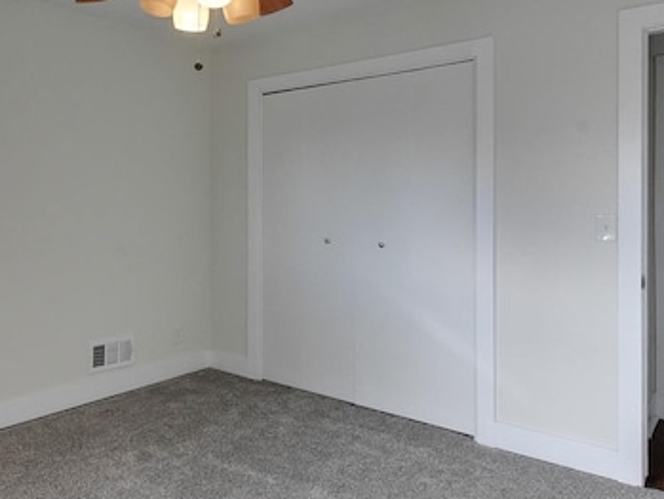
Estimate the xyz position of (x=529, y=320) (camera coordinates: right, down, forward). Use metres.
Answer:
(0.95, 0.34, 3.16)

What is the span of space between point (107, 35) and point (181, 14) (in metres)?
1.98

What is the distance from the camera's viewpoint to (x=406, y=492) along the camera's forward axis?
268cm

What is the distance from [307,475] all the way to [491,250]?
1447 millimetres

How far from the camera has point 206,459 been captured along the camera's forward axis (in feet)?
9.33

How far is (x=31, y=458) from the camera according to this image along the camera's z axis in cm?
273

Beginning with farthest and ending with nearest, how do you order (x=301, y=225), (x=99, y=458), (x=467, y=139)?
1. (x=301, y=225)
2. (x=467, y=139)
3. (x=99, y=458)

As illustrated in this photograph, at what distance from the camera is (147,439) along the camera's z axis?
119 inches

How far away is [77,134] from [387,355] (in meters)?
2.28

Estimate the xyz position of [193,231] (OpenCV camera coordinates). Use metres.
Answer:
(-1.02, -0.13, 4.18)

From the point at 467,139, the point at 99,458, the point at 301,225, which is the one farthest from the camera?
the point at 301,225

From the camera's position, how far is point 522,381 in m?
3.20

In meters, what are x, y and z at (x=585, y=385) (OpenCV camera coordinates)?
(1.15, 0.62, 3.05)

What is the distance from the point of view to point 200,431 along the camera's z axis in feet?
10.4

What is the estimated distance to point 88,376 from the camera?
3503mm

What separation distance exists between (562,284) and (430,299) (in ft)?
2.27

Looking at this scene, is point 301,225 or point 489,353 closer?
point 489,353

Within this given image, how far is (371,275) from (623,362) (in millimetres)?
1325

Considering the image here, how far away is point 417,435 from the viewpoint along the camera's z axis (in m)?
3.33

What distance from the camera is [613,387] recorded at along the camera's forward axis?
2.98 metres

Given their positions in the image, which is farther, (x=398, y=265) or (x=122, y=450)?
(x=398, y=265)

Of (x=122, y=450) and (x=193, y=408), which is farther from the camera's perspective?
(x=193, y=408)

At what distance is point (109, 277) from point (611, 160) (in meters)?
2.81
